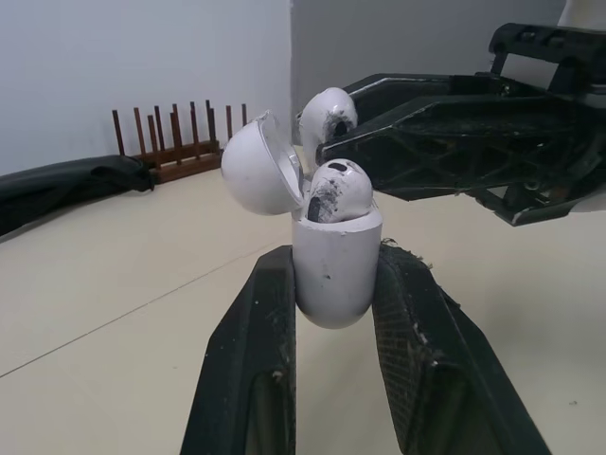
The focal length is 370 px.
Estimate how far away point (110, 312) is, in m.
0.264
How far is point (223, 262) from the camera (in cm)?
32.8
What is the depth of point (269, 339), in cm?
6.3
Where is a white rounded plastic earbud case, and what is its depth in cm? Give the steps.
Location: (337, 222)
Edge pixels: (288, 141), (354, 322)
Size in pixels = √((354 - 288)² + (322 - 141)²) = 193 px
Actual size ≈ 4.5 cm
Depth = focal length · actual size / size in pixels = 370 · 4.5 / 193 = 8.6 cm
